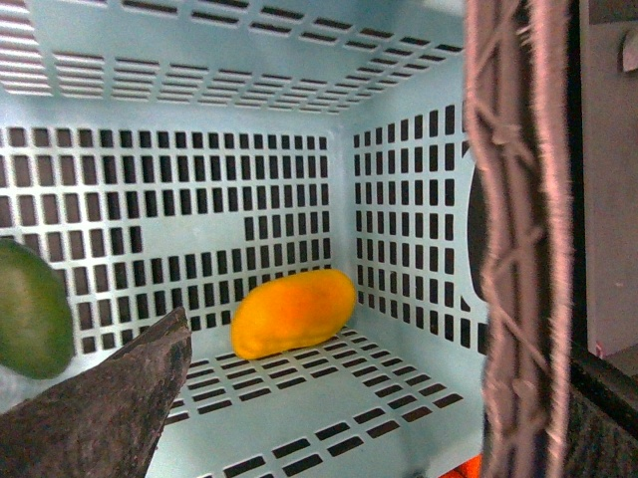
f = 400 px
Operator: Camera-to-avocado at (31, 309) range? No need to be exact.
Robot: 0.27 m
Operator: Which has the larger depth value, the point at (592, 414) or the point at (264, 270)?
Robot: the point at (264, 270)
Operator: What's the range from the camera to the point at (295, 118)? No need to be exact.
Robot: 0.37 m
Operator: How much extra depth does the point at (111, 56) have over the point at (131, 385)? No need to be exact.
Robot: 0.14 m
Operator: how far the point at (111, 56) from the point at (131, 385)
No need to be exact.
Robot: 0.21 m
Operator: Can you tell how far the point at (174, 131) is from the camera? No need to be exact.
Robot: 0.32 m
